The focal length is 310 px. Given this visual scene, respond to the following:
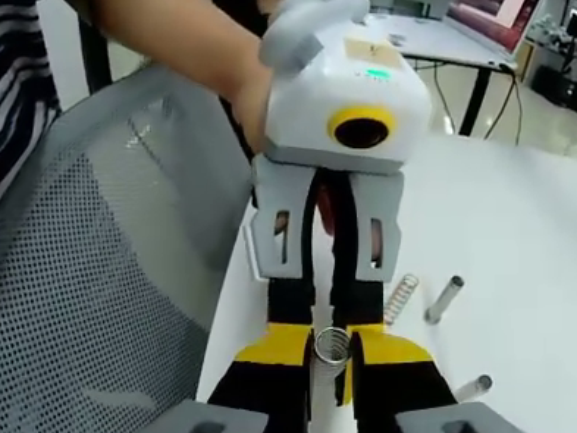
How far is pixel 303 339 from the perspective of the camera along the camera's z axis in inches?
4.10

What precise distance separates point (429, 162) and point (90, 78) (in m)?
2.181

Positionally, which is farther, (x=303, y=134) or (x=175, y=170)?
(x=175, y=170)

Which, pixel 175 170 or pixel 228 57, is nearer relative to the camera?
pixel 228 57

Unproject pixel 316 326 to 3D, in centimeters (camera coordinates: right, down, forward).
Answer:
(2.2, 9.1, 24.5)

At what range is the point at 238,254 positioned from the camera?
303 millimetres

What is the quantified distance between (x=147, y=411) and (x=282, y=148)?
22.2cm

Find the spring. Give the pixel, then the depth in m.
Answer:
(332,348), 0.122 m

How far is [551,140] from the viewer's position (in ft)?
7.381

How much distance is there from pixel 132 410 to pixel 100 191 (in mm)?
170

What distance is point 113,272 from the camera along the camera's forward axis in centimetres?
21.1

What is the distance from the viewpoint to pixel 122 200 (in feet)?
0.751

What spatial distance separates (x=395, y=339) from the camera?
9.8 centimetres

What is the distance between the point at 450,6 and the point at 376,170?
2.517 ft

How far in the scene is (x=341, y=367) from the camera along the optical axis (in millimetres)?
119

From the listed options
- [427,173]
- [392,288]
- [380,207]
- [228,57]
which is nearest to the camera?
[380,207]

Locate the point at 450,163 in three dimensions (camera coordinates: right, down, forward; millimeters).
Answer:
(247, -80, 429)

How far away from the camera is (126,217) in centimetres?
23.1
